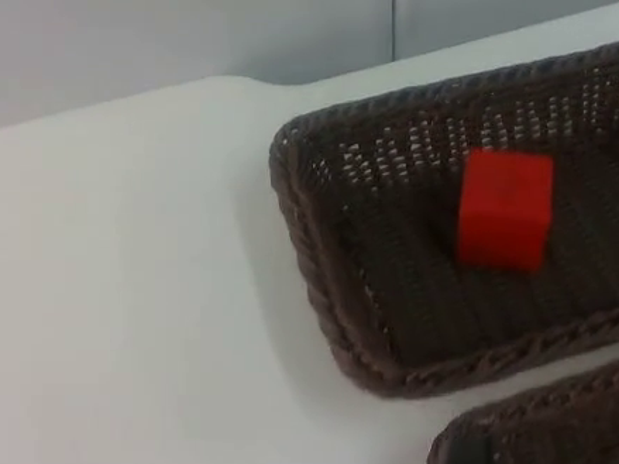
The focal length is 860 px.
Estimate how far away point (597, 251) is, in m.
0.526
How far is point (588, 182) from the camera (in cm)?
55.8
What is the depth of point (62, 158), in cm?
56.8
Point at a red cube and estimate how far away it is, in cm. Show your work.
Location: (505, 202)
Endpoints: (499, 267), (511, 153)
Apparent span = √((511 - 499)² + (267 - 153)²) = 115 px
Physical span ≈ 6.6 cm
Depth = focal length · physical span / apparent span = 860 · 6.6 / 115 = 49.4 cm
